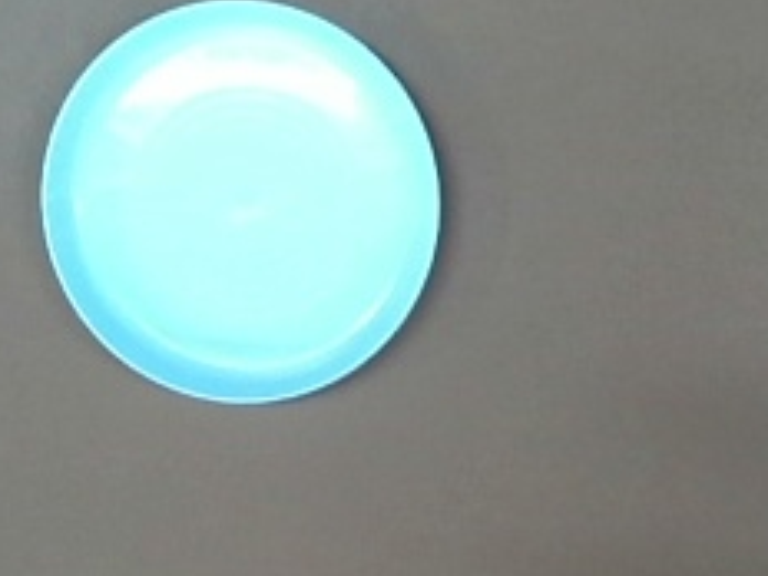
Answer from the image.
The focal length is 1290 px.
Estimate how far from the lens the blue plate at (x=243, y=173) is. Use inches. 23.7
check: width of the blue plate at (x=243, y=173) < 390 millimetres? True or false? true
